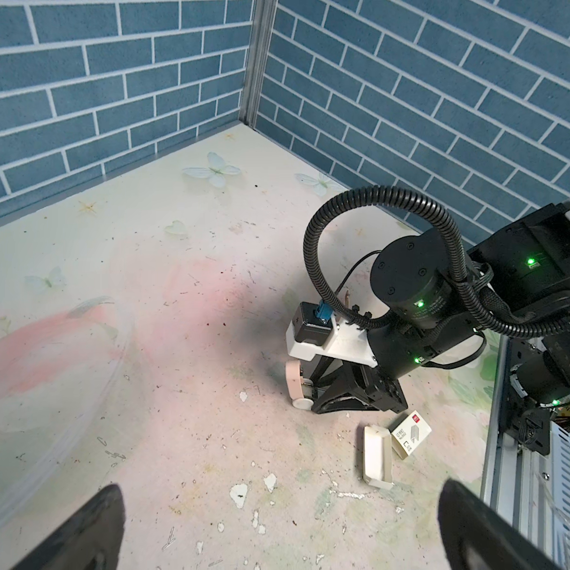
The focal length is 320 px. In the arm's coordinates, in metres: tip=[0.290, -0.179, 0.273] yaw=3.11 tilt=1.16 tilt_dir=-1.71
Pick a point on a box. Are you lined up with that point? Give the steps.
Box: pixel (413, 430)
Spot straight below the gripper: (206, 562)
Gap right in the image ≈ 0.240 m
Gap up in the image ≈ 0.125 m
Image right, in the arm's axes = (cos(yaw), sin(yaw)) = (cos(3.11), sin(3.11)) = (-1.000, 0.032)
Image up, in the arm's axes = (-sin(yaw), cos(yaw)) = (-0.032, -1.000)
Move = gap right · image right + gap up · image up = 0.240 · (-1.000, 0.032) + 0.125 · (-0.032, -1.000) = (-0.244, -0.117) m
Target = tip + move = (0.290, -0.179) + (-0.244, -0.117) = (0.046, -0.296) m
Distance to move = √((-0.244)² + (-0.117)²) = 0.271 m
Lined up (within 0.02 m)? 0.271 ≥ 0.02, so no
